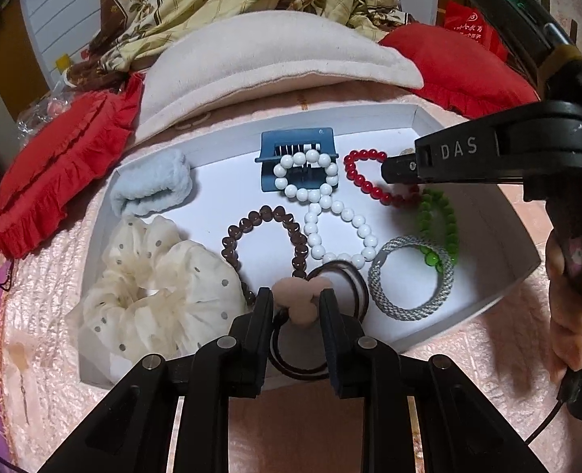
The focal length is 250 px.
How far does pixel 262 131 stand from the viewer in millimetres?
223

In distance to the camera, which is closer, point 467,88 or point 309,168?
point 309,168

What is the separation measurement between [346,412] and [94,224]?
23.4cm

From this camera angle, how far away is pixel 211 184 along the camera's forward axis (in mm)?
216

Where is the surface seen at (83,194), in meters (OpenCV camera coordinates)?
(-0.260, -0.053, 0.228)

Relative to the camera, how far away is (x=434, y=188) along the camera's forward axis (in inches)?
7.62

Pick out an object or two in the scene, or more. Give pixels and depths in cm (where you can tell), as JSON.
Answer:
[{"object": "grey woven ring", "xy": [411, 284]}, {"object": "cream dotted scrunchie", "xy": [156, 293], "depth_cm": 13.3}, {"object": "dark hair tie", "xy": [298, 299]}, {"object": "white tray", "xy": [516, 232]}]

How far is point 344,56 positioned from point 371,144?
0.410 feet

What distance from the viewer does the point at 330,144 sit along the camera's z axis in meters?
0.196

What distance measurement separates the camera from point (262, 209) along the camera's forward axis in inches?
7.18

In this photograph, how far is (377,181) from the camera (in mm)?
200

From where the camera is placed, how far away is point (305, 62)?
236 millimetres

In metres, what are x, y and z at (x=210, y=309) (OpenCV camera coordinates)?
(-0.046, 0.041, 0.133)

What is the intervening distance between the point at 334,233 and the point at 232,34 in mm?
287

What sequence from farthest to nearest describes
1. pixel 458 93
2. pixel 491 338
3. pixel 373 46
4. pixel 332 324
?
pixel 458 93
pixel 373 46
pixel 491 338
pixel 332 324

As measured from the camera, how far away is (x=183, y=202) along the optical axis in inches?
8.18

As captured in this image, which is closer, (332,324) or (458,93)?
(332,324)

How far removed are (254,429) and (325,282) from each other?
101 millimetres
